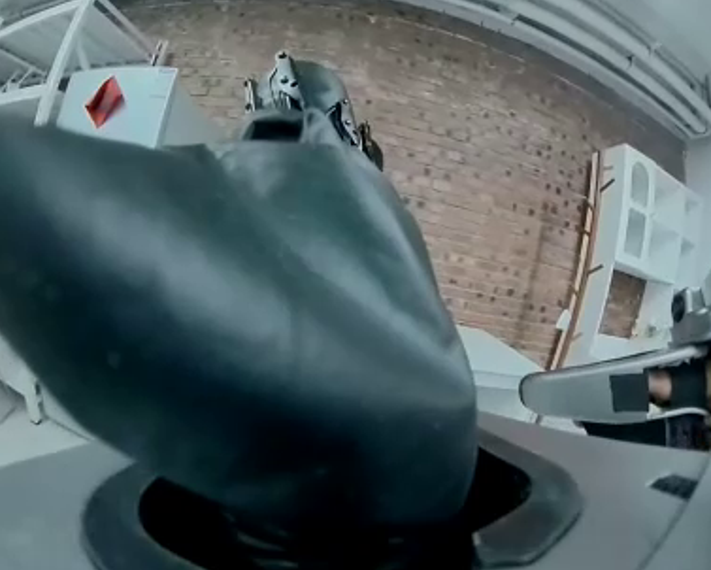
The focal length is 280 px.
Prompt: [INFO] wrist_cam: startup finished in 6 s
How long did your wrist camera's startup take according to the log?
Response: The log says the startup finished in 6 s.

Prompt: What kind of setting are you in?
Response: I am in an indoor room with exposed brickwork, white furniture and pipes overhead.

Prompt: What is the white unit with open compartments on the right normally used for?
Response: It is normally used for storing or displaying things.

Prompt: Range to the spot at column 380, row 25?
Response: 124 centimetres

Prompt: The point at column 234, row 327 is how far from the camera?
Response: 6 centimetres

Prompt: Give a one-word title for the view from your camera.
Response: Workshop

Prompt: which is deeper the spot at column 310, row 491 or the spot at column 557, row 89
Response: the spot at column 557, row 89

